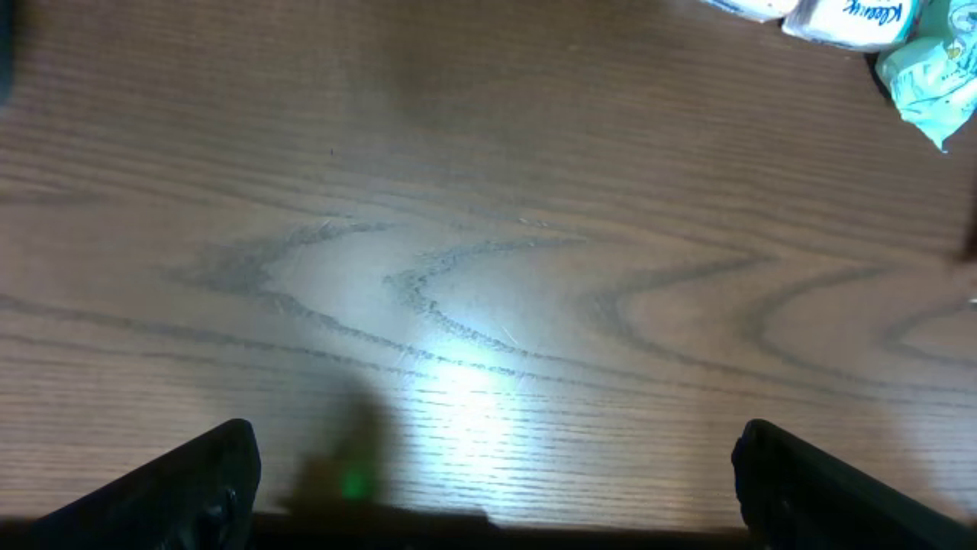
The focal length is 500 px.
You point straight at the teal packet near (927, 69) after moving 8.6 inches right and 2.2 inches up.
The fingertips would draw even with the teal packet near (927, 69) after a forward move of 7.7 inches.
